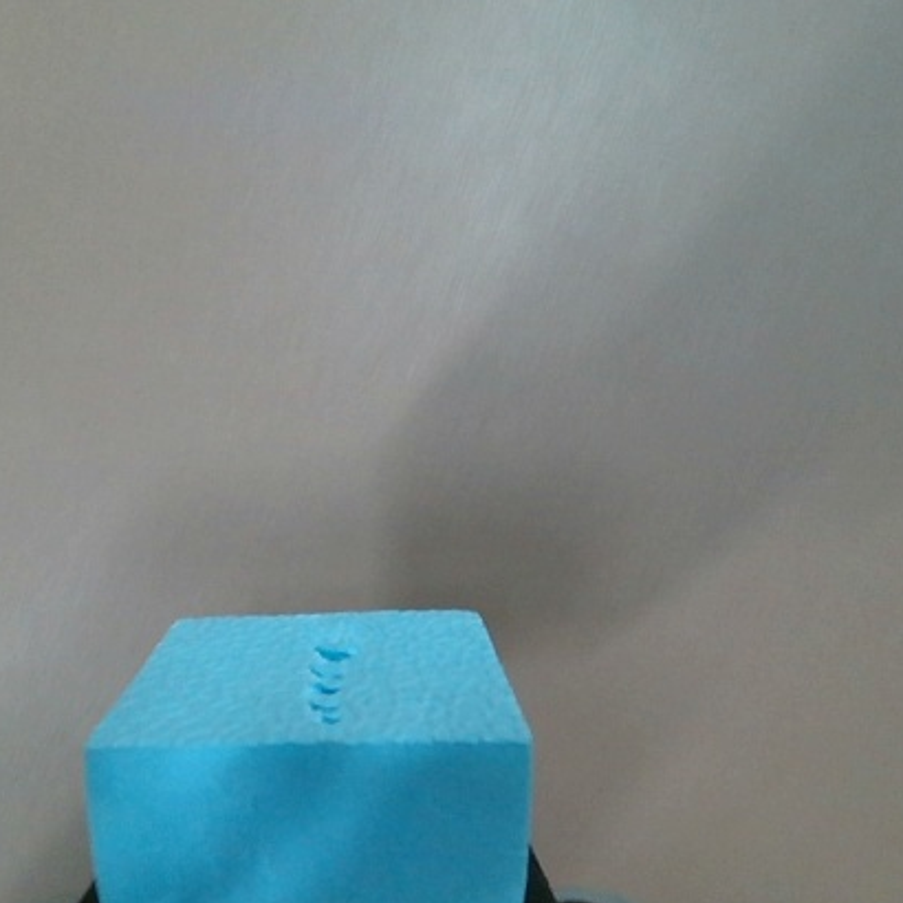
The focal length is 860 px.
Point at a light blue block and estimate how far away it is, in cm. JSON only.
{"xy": [309, 780], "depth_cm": 11.3}
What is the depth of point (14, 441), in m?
0.240
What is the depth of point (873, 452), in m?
0.234
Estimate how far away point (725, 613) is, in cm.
24.3
